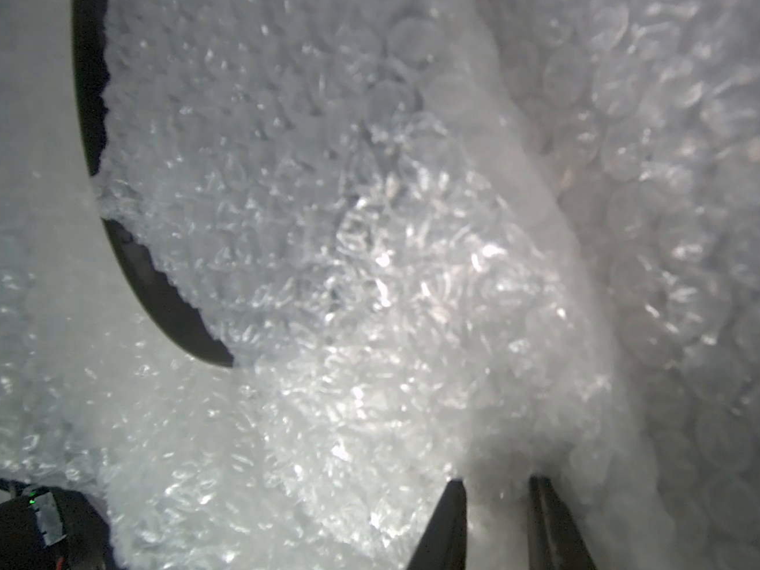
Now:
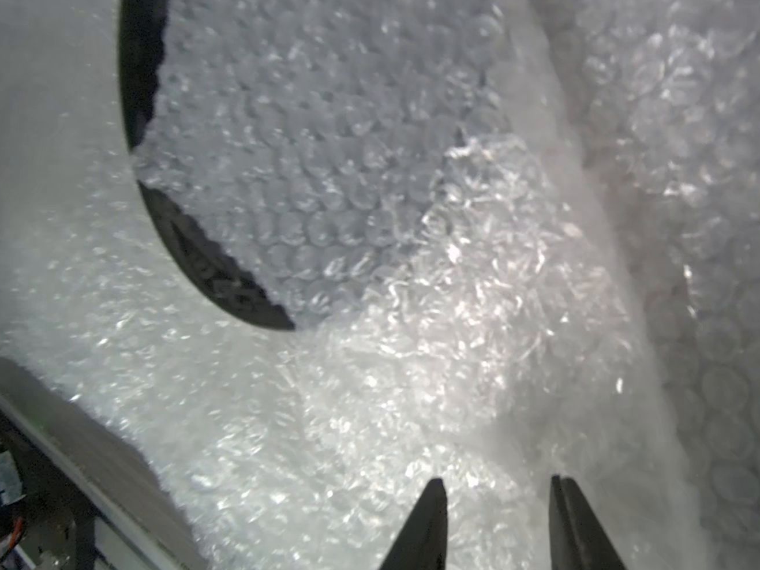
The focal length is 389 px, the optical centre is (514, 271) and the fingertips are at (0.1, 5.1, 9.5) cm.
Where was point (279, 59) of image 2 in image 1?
[199, 62]
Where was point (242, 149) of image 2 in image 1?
[174, 168]
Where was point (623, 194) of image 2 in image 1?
[590, 183]
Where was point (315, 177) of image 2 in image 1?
[236, 192]
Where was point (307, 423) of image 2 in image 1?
[268, 467]
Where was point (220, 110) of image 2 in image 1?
[153, 128]
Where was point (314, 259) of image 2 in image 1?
[244, 287]
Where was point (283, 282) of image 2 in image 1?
[218, 315]
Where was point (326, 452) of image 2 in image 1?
[287, 499]
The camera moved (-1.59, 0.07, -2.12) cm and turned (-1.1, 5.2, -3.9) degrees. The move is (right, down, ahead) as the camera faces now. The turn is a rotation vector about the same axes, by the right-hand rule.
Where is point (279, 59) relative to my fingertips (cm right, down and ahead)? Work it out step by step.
Match in image 1: (199, 62)
Lens distortion: small
Without the rotation = (199, 62) rotated by (1.1, -5.2, 3.9) degrees = (149, 10)
Disparity in x = 149 - 279 = -130 px
Pixels from centre = 149 - 514 = -365 px
Depth = (focal length * move right - pixels from centre * move ahead) / disparity = (389 * (-1.59) - (-365) * (-2.12)) / (-130) = (-618.51 - 773.8) / (-130) = -1392.31 / (-130) = 10.7 cm
Right of the camera ≈ -6.5 cm
Down from the camera ≈ -5.5 cm
Offset = (right, down, depth) - fingertips = (-6.5, -5.5, 10.7) - (0.1, 5.1, 9.5) = (-6.6, -10.6, 1.2) cm
If I closed now, would that point be between the fingertips? no
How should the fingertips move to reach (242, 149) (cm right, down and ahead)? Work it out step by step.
Match in image 1: (174, 168)
Lens distortion: small
Without the rotation = (174, 168) rotated by (1.1, -5.2, 3.9) degrees = (113, 124)
Disparity in x = 113 - 242 = -129 px
Pixels from centre = 113 - 514 = -401 px
Depth = (focal length * move right - pixels from centre * move ahead) / disparity = (389 * (-1.59) - (-401) * (-2.12)) / (-129) = (-618.51 - 850.12) / (-129) = -1468.63 / (-129) = 11.4 cm
Right of the camera ≈ -8.0 cm
Down from the camera ≈ -3.3 cm
Offset = (right, down, depth) - fingertips = (-8.0, -3.3, 11.4) - (0.1, 5.1, 9.5) = (-8.1, -8.4, 1.9) cm
If I closed now, would that point be between the fingertips? no
